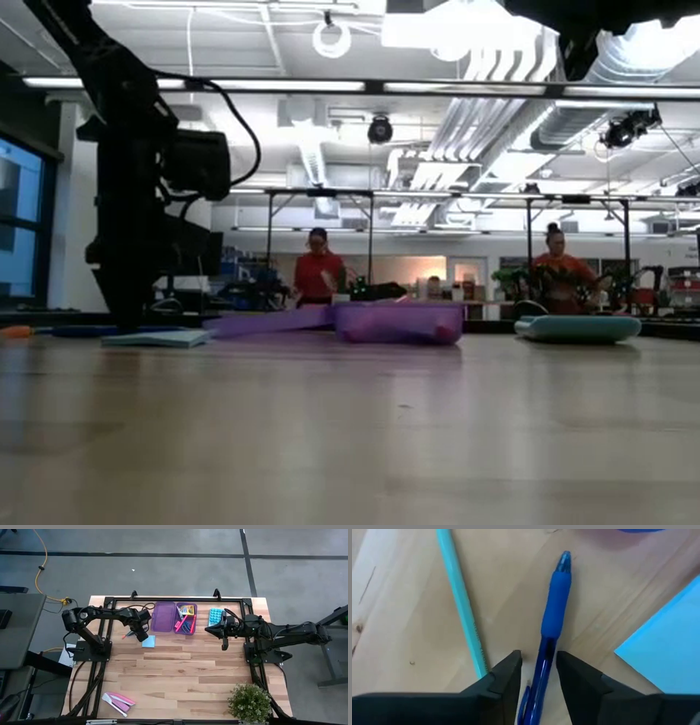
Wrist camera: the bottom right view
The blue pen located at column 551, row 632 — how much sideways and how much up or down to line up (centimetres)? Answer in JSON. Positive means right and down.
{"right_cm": 0.2, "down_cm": -2.2}
